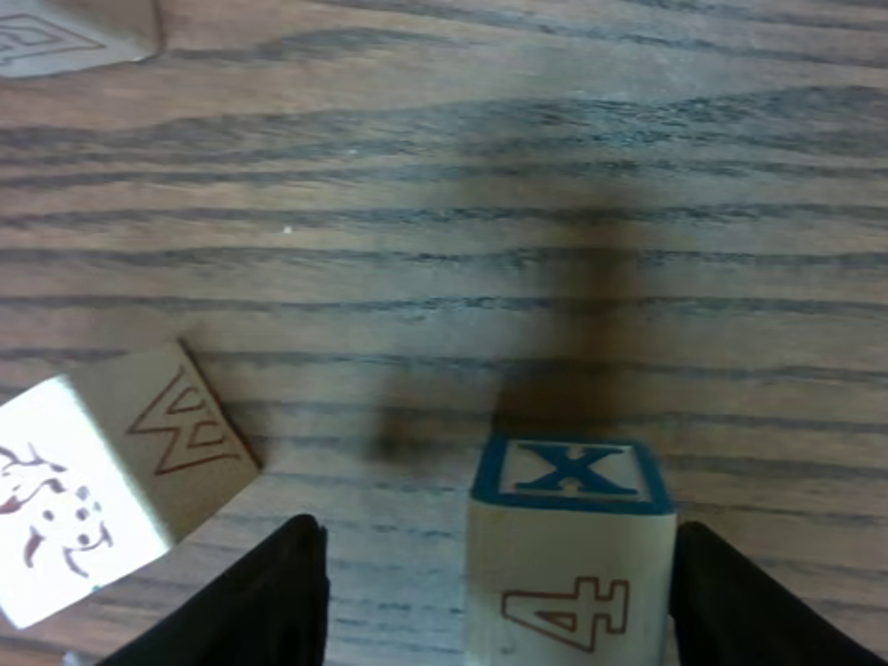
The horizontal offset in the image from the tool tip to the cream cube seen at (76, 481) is 0.06 m left.
